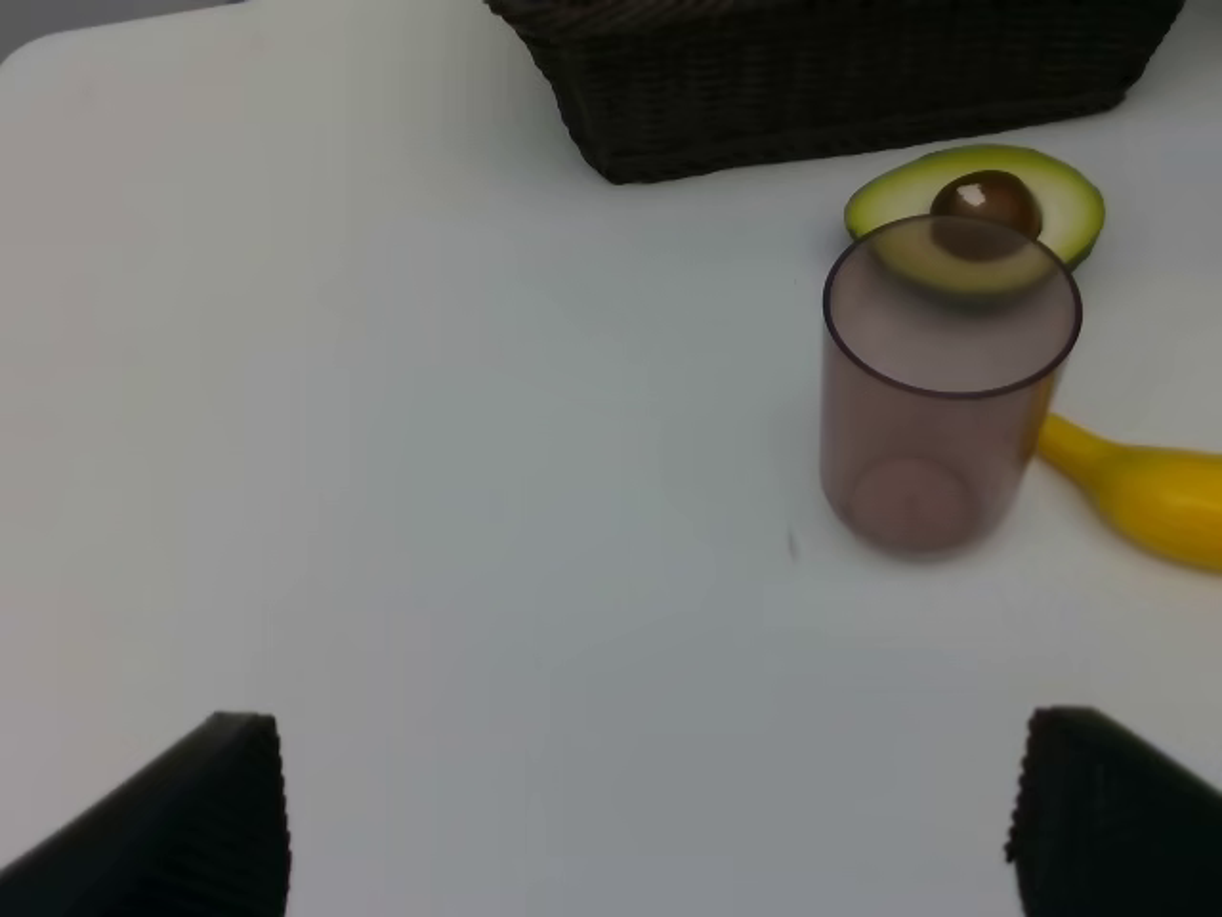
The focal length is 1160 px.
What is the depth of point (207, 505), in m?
0.40
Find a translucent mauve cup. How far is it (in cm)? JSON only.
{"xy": [949, 409], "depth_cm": 30.1}
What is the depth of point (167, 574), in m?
0.38
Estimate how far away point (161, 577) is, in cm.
38.3
